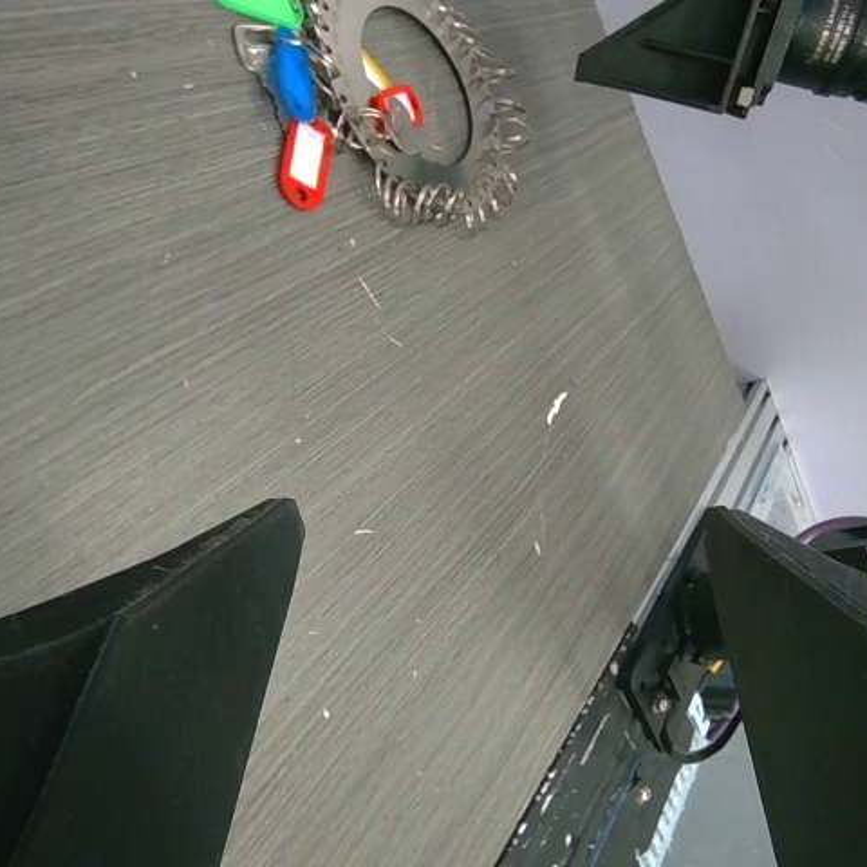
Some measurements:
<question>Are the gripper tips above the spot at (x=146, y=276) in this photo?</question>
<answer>no</answer>
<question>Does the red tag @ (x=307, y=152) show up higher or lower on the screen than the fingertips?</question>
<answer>higher</answer>
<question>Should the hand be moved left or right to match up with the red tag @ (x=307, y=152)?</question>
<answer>left</answer>
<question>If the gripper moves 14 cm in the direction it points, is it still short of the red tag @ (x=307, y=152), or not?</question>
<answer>yes</answer>
